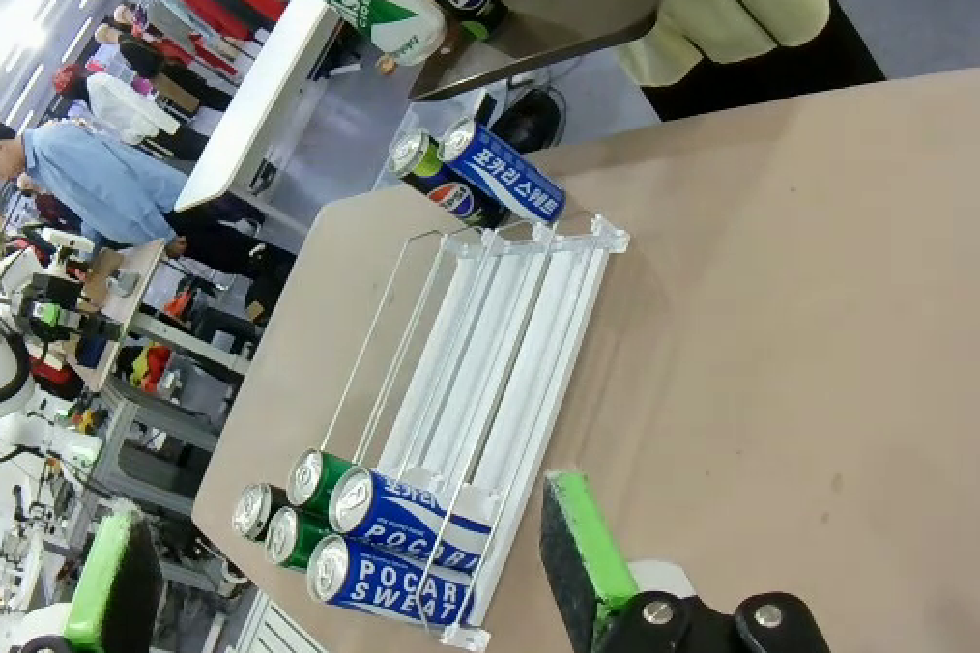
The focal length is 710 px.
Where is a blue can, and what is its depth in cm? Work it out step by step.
Pixel: (476, 153)
Edges: (447, 133), (561, 213)
Size in pixels = √((561 - 447)² + (213 - 133)²) = 139 px
True size ≈ 13.7 cm
Depth = focal length · true size / size in pixels = 710 · 13.7 / 139 = 70.0 cm
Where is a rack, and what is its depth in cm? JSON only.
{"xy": [480, 358], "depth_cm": 68.5}
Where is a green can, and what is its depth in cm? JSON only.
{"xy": [294, 532], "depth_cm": 55.5}
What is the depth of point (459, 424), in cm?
66.7
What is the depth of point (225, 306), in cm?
359.6
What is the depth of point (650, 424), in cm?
50.0
